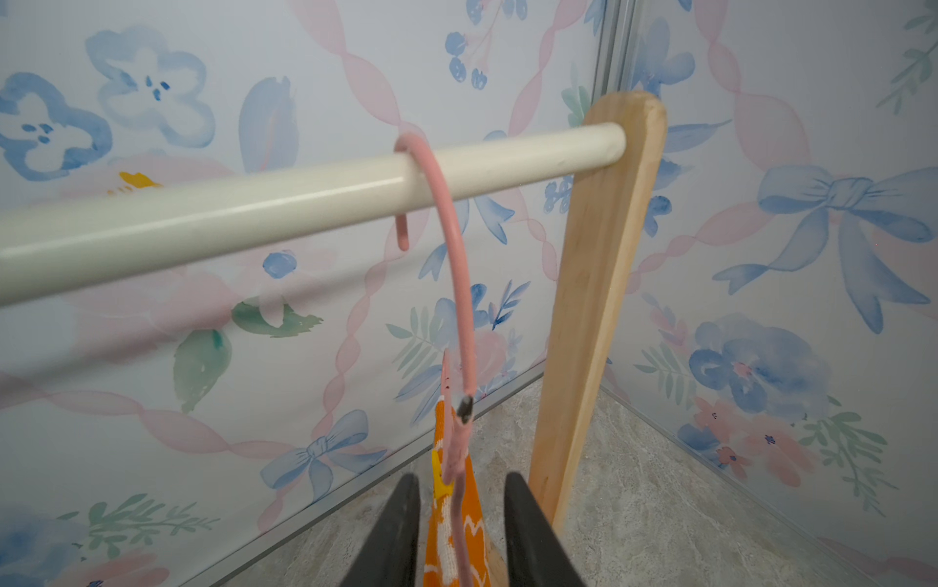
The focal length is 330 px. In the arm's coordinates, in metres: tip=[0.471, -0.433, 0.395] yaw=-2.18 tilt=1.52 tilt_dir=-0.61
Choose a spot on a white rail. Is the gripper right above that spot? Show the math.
White rail: at (73, 245)
Spot straight below the gripper: (462, 484)
Offset right in the image ≈ -0.061 m
Offset up in the image ≈ -0.007 m (measured parallel to the ground, though from here the point appears above the landing spot)
Image right, in the arm's axes = (cos(yaw), sin(yaw)) = (cos(-2.18), sin(-2.18)) = (-0.572, -0.820)
Image up, in the arm's axes = (-sin(yaw), cos(yaw)) = (0.820, -0.572)
Move = offset right × image right + offset up × image up = -0.061 × (-0.572, -0.820) + (-0.007) × (0.820, -0.572) = (0.029, 0.054) m
New position = tip + move = (0.471, -0.433) + (0.029, 0.054) = (0.500, -0.379) m
Distance to move = √(0.029² + 0.054²) = 0.061 m
Lined up (within 0.02 m)? 0.061 ≥ 0.02, so no
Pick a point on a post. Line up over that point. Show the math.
Post: at (610, 196)
Spot straight below the gripper: (462, 484)
Offset right in the image ≈ 0.055 m
Offset up in the image ≈ 0.059 m
Image right, in the arm's axes = (cos(yaw), sin(yaw)) = (cos(-2.18), sin(-2.18)) = (-0.572, -0.820)
Image up, in the arm's axes = (-sin(yaw), cos(yaw)) = (0.820, -0.572)
Move = offset right × image right + offset up × image up = 0.055 × (-0.572, -0.820) + 0.059 × (0.820, -0.572) = (0.017, -0.079) m
New position = tip + move = (0.471, -0.433) + (0.017, -0.079) = (0.488, -0.512) m
Distance to move = √(0.017² + (-0.079)²) = 0.081 m
Lined up to begin with (within 0.02 m)? 0.081 ≥ 0.02, so no
